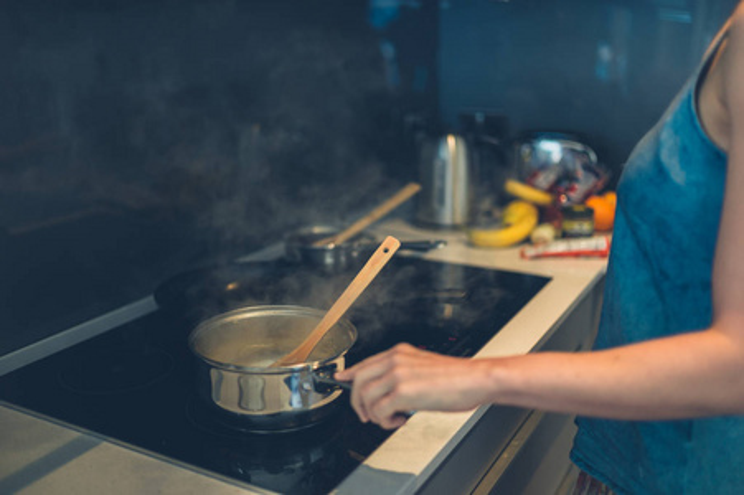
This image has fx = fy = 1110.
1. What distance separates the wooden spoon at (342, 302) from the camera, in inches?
50 in
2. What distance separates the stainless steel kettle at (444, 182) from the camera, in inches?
81 in
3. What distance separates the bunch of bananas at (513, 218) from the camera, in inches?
78 in
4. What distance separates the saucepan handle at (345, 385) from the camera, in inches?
45 in
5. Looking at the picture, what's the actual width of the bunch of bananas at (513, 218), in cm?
10 cm
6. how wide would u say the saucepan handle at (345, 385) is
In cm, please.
2 cm
